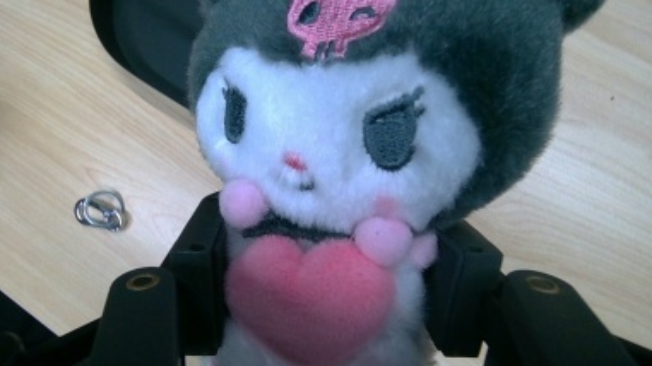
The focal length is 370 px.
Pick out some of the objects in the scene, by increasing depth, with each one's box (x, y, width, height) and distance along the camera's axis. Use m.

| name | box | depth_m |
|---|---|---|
| black plastic tray | [89, 0, 113, 106] | 0.311 |
| silver metal key ring | [74, 190, 53, 43] | 0.311 |

